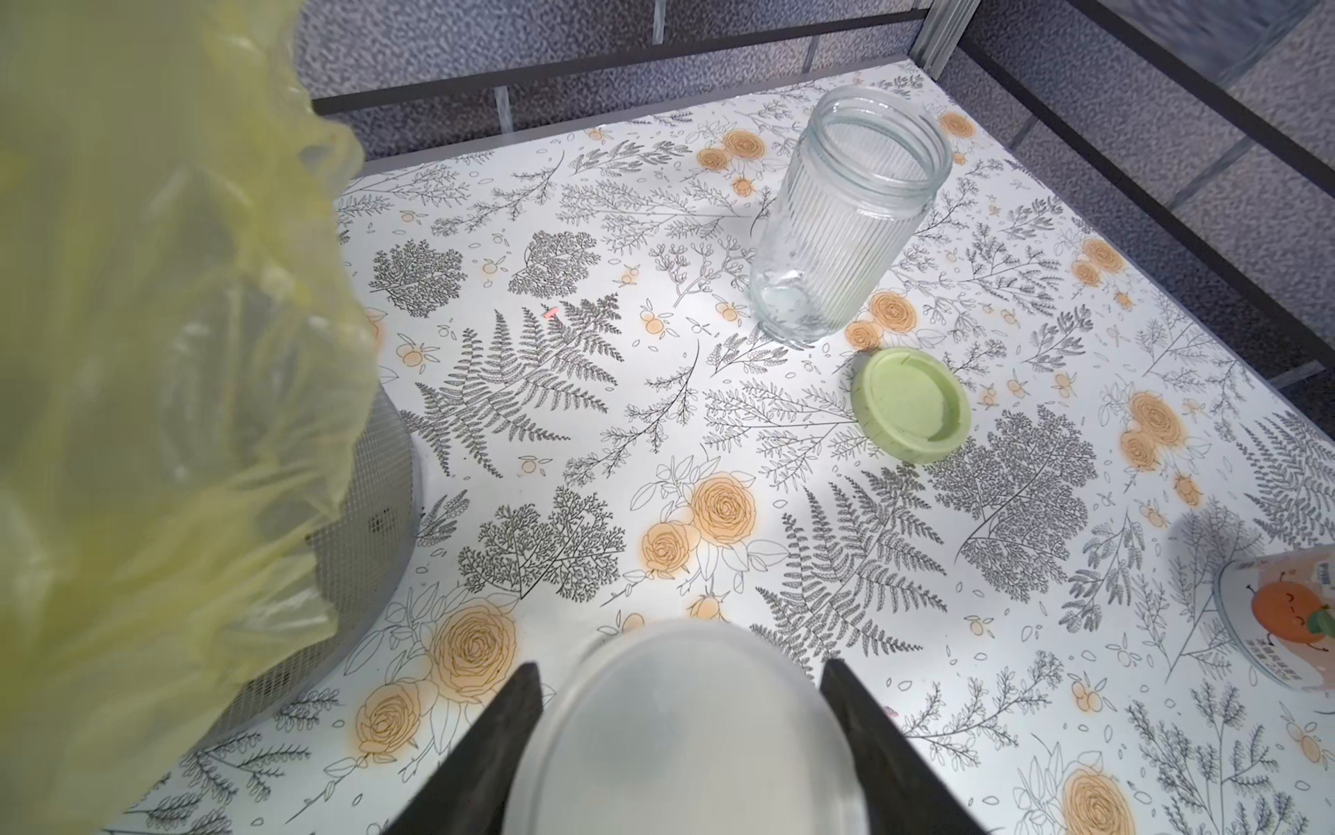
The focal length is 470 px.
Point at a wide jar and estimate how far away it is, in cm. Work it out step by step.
Location: (878, 126)
Edge pixels: (782, 187), (899, 252)
Apparent span = √((899 − 782)² + (252 − 187)²) = 134 px
Actual span ≈ 7.4 cm
Distance = focal length × actual span / apparent span = 470 × 7.4 / 134 = 26.0 cm
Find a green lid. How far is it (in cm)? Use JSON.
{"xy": [911, 404], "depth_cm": 32.9}
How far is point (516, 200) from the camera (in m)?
0.362
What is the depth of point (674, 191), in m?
0.397
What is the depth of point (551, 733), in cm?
7.3
